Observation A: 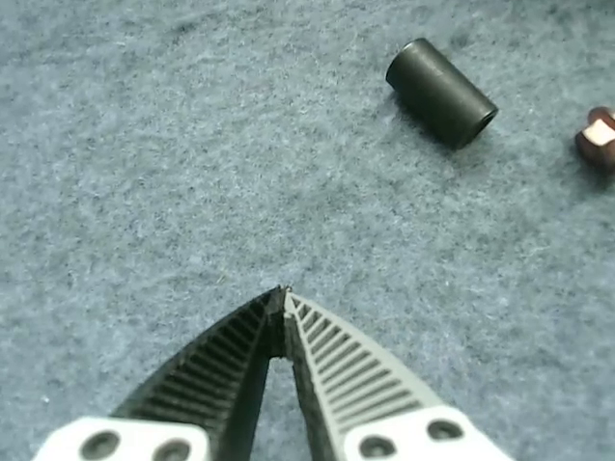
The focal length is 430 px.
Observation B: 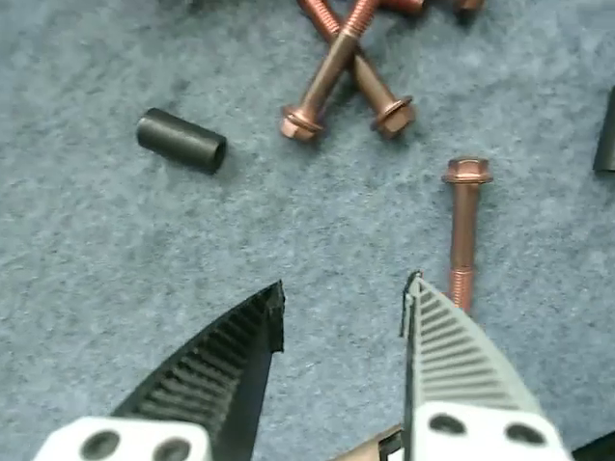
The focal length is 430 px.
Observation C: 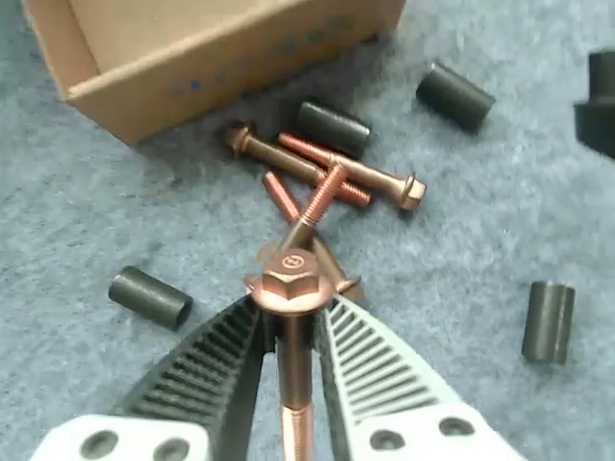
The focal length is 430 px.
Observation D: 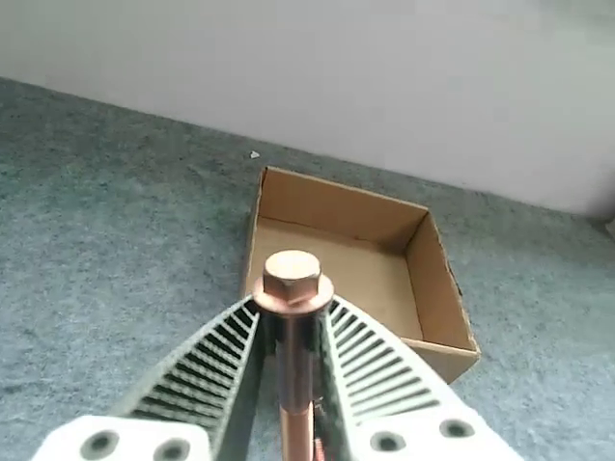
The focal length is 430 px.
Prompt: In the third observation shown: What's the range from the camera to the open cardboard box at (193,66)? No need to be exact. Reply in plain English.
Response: It's 175 millimeters away.

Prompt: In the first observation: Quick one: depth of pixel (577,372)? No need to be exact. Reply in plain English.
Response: 127 millimeters or so.

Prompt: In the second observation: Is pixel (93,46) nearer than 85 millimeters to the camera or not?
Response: no

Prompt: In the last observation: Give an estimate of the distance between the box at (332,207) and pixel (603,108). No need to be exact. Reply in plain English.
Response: Just about 348 millimeters.

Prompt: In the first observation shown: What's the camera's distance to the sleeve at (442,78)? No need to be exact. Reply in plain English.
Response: Its depth is about 134 millimeters.

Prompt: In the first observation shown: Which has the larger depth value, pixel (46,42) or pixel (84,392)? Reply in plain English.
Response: Pixel (46,42), by depth.

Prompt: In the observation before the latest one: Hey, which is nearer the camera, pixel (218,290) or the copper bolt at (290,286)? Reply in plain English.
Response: It's the copper bolt at (290,286).

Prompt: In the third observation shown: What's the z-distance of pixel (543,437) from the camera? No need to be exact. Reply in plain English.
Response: 198 millimeters from the camera.

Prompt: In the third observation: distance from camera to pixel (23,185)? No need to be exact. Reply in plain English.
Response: I'd say 220 millimeters.

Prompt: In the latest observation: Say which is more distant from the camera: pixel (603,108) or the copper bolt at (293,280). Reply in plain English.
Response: Pixel (603,108), I'd say.

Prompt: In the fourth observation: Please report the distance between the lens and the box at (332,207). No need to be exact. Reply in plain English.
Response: Somewhere near 377 millimeters.

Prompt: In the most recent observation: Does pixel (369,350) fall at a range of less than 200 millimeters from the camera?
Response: yes

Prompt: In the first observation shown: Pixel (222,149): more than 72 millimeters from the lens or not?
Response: yes

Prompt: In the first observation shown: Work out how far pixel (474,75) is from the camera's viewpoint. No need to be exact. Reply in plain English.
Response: That's 148 millimeters.

